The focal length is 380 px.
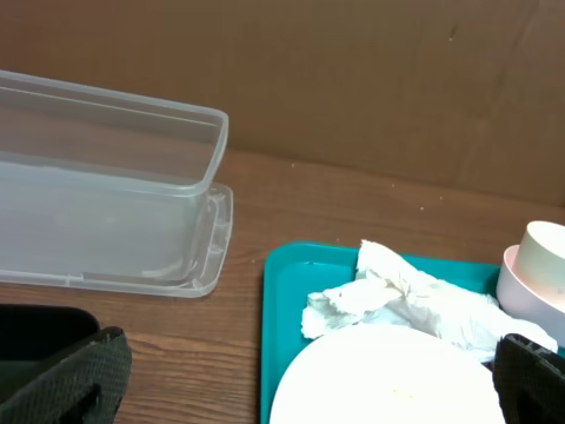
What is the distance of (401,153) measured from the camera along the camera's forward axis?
1.996 feet

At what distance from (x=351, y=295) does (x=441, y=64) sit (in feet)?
1.29

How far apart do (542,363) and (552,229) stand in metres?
0.35

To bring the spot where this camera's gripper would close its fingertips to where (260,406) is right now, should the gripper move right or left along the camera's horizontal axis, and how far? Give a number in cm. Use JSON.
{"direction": "left", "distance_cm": 2.1}

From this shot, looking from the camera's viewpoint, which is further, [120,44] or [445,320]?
[120,44]

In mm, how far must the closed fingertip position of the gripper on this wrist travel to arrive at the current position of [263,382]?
180

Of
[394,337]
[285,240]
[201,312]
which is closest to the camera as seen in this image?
[394,337]

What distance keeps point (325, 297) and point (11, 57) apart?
1.763 feet

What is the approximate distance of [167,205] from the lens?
30.2cm

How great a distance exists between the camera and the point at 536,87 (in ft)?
1.80

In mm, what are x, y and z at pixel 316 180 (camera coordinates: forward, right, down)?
(563, 50, -46)

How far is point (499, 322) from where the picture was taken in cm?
30.9

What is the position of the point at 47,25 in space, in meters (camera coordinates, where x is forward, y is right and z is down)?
(0.521, -0.304, -0.242)

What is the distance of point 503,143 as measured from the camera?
1.962 feet

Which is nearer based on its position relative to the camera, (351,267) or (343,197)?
(351,267)

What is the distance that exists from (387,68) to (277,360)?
17.07 inches

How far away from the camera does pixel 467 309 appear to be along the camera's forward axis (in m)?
0.31

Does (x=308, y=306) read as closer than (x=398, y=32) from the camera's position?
Yes

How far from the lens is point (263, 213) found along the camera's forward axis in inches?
18.20

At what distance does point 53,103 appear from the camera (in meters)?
0.41

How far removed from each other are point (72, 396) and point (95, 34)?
1.841 ft

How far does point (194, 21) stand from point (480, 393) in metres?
0.53

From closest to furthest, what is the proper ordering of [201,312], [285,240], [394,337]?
[394,337] < [201,312] < [285,240]

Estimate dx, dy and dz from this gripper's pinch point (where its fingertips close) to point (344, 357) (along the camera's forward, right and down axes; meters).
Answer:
(0.185, 0.039, 0.074)

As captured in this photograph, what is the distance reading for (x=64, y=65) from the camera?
548mm

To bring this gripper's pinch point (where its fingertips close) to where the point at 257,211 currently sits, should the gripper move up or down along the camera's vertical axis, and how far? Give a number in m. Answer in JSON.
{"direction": "up", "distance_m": 0.035}

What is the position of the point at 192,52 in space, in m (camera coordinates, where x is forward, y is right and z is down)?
(0.533, -0.122, -0.218)
